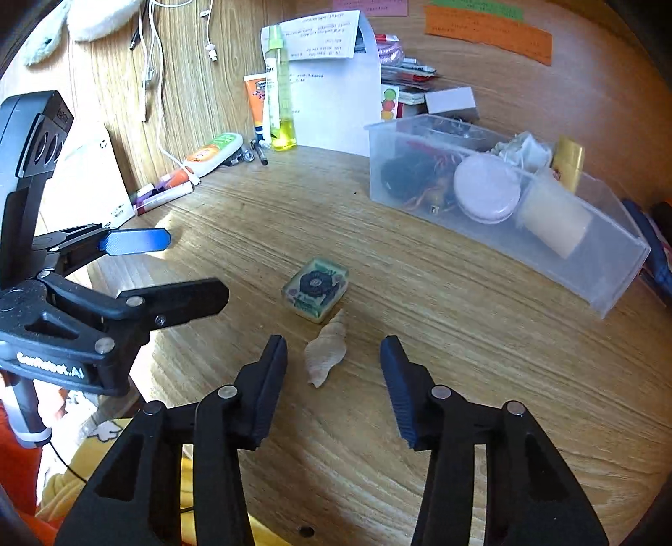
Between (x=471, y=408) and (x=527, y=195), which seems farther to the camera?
(x=527, y=195)

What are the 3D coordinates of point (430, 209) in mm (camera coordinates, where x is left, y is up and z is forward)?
(-83, 59, 203)

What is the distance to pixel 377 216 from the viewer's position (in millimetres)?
219

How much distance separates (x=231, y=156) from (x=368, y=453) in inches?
15.39

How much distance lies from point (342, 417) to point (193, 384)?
3.05 inches

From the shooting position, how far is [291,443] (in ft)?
0.312

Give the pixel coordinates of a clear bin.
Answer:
(609,269)

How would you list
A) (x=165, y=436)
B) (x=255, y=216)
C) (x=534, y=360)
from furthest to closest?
(x=255, y=216) > (x=534, y=360) > (x=165, y=436)

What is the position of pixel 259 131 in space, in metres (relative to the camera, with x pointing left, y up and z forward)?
(0.126, 0.261, 0.391)

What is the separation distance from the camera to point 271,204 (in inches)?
9.51

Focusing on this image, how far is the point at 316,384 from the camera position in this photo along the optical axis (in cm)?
11.5

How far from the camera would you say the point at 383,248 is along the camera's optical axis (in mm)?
187

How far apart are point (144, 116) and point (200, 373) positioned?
1.097ft

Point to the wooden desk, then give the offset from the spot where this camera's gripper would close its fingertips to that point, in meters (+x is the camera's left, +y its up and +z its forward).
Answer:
[462, 336], offset (-0.073, 0.005, 0.002)

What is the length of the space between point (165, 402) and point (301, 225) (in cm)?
16.5

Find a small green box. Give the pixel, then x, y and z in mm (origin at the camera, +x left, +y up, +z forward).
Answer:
(316, 288), at (8, -5, 144)

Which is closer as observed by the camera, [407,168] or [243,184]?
[407,168]

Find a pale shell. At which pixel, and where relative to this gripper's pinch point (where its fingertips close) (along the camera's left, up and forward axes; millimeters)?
(326, 351), offset (3, 3, -10)

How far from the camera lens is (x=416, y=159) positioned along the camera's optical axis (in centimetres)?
18.0

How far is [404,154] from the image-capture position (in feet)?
0.599

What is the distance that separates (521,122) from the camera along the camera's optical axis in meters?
0.264
